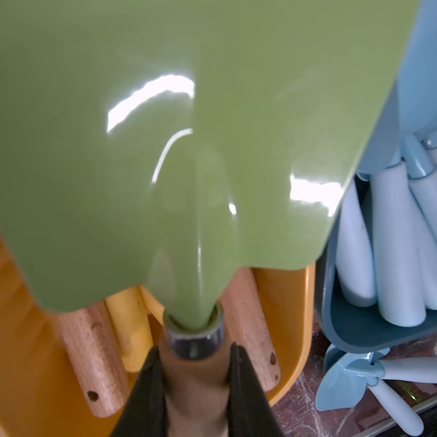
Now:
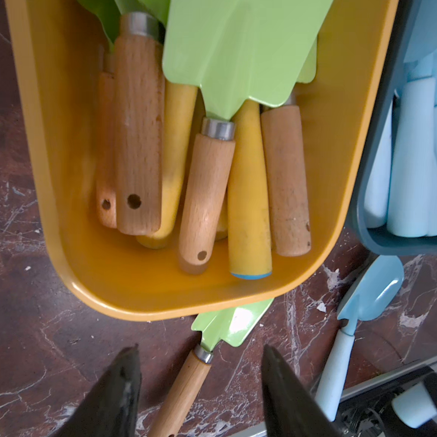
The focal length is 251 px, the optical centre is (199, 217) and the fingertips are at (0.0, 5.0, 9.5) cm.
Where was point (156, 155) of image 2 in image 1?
[100, 354]
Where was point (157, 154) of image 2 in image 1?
[102, 352]
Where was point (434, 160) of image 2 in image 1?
[419, 241]
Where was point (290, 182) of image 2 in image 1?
[244, 327]
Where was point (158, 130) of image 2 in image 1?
[97, 333]
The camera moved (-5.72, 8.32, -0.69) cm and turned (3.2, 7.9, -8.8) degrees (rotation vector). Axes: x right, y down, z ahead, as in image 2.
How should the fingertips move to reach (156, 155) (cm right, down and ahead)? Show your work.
In image 1: (100, 354)
Lens distortion: small
Without the rotation = (100, 354) rotated by (-3.2, -7.9, 8.8) degrees = (29, 362)
Shift in y = 362 - 155 = 207 px
Pixels from centre = 362 - 217 = 145 px
Depth = (focal length · move down - pixels from centre · move ahead) / shift = (251 · 8.32 - 145 · (-0.69)) / 207 = (2088.32 - (-100.05)) / 207 = 2188.37 / 207 = 10.6 cm
Right of the camera = (x - centre x) · depth / focal length = (156 - 199) · 10.6 / 251 = -1.8 cm
Down from the camera = (y - centre y) · depth / focal length = (155 - 217) · 10.6 / 251 = -2.6 cm
From the fingertips = (right, down, depth) - fingertips = (-1.8, -2.6, 10.6) - (0.0, 5.0, 9.5) = (-1.8, -7.6, 1.1) cm
Would the fingertips close on that exact spot? no
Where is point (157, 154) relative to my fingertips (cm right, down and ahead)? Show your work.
In image 1: (102, 352)
Lens distortion: small
Without the rotation = (102, 352) rotated by (-3.2, -7.9, 8.8) degrees = (32, 360)
Shift in y = 360 - 154 = 206 px
Pixels from centre = 360 - 217 = 143 px
Depth = (focal length · move down - pixels from centre · move ahead) / shift = (251 · 8.32 - 143 · (-0.69)) / 206 = (2088.32 - (-98.67)) / 206 = 2186.99 / 206 = 10.6 cm
Right of the camera ≈ -1.8 cm
Down from the camera ≈ -2.5 cm
From the fingertips = (right, down, depth) - fingertips = (-1.8, -2.5, 10.6) - (0.0, 5.0, 9.5) = (-1.8, -7.5, 1.1) cm
Would the fingertips close on that exact spot? no
